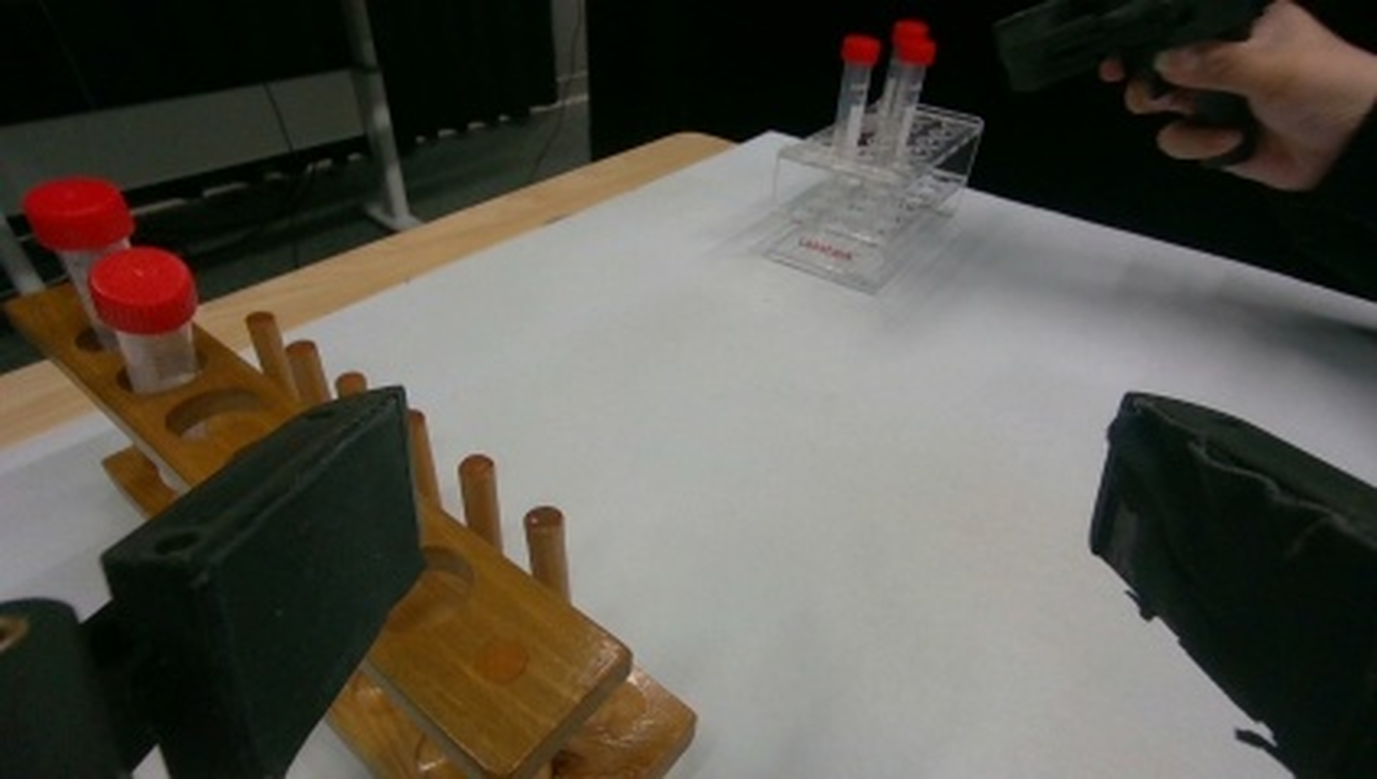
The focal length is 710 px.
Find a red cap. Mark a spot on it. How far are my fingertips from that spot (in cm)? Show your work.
Where the fingertips would meet: at (748, 437), depth ≈ 11.4 cm
Red cap: at (141, 277), depth ≈ 17.2 cm
Forward = object depth − fingertip depth = 17.2 − 11.4 = 5.8 cm
Right of the fingertips ≈ -14.5 cm
Down from the fingertips ≈ -3.5 cm
Total distance = √(forward² + right² + down²) = √(5.8² + (-14.5)² + (-3.5)²) = 16.0 cm
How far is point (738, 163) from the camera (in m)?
0.603
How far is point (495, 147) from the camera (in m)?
2.348
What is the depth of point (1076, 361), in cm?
38.8
